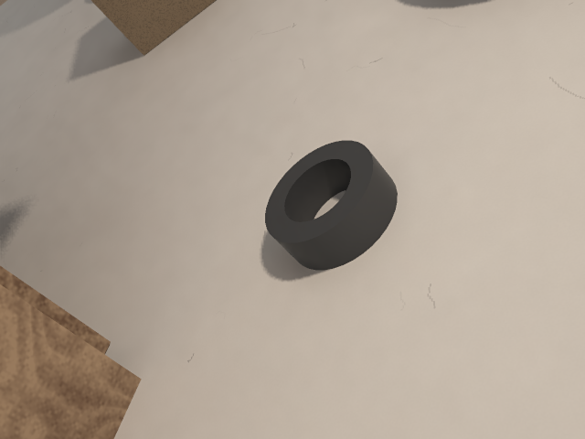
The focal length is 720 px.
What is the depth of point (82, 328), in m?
0.313
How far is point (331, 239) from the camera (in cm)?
27.1
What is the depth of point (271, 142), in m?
0.372
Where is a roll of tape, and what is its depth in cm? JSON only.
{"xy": [345, 219], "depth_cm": 26.8}
